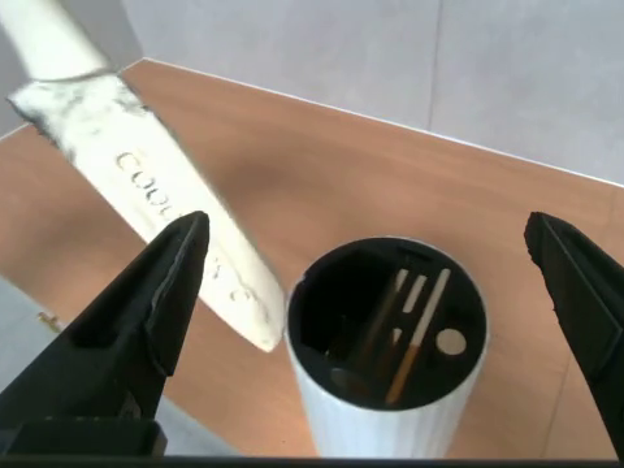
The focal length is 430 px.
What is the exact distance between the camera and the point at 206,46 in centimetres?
96.1

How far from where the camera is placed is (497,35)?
1.881ft

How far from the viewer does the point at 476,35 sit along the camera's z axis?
591 millimetres

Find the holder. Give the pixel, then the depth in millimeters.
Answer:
(386, 351), 295 millimeters

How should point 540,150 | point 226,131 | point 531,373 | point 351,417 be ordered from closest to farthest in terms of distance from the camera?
point 351,417
point 531,373
point 540,150
point 226,131

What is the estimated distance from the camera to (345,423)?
0.267 metres

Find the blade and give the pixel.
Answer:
[172, 215]

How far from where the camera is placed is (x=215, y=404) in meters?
0.499

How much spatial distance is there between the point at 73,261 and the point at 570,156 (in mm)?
804

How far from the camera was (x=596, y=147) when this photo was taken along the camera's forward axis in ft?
1.951

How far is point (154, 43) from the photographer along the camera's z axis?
1.071 metres

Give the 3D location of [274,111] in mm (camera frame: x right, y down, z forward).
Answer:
(-78, -261, 906)

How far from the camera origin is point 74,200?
0.818 m

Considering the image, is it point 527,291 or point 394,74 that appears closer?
point 527,291

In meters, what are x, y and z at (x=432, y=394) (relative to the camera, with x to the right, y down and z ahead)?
(0.079, 0.106, 0.273)

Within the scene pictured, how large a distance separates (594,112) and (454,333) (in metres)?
0.468

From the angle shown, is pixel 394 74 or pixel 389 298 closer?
pixel 389 298

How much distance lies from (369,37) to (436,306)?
1.784 ft

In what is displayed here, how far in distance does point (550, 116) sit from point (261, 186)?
1.581ft
